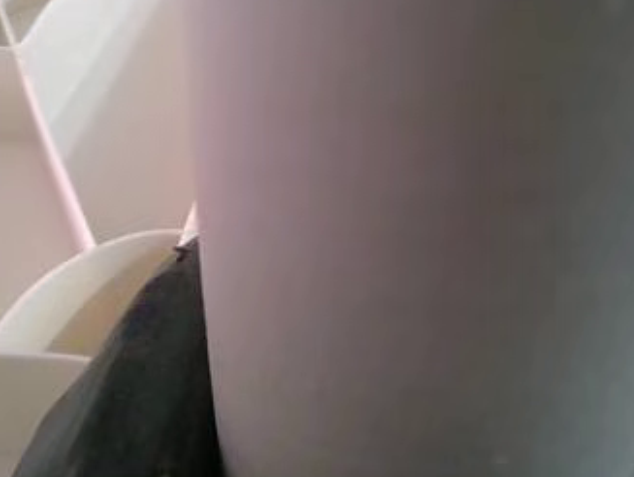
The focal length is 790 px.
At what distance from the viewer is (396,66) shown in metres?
0.045

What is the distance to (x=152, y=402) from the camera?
2.42 inches

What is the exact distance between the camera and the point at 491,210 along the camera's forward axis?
0.049 m

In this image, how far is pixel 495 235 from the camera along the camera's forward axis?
4.9 cm

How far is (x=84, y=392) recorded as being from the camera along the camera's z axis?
2.52 inches

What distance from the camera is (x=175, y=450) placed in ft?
0.196

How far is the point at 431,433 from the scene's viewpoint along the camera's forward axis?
0.173 ft

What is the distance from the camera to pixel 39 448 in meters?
0.062

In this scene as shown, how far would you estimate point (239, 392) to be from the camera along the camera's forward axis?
59 millimetres
